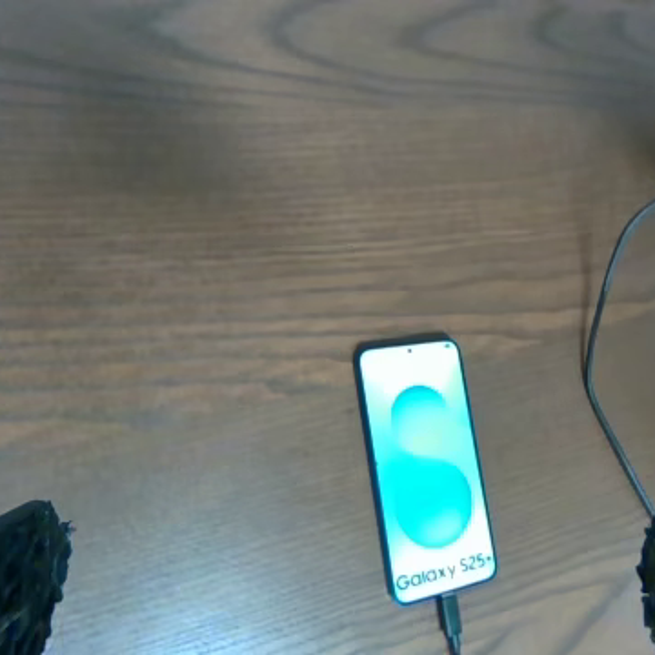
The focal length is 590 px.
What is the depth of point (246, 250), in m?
0.366
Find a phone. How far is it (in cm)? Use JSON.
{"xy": [410, 370], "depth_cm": 38.4}
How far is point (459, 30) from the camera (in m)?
0.469
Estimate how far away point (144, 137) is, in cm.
35.5
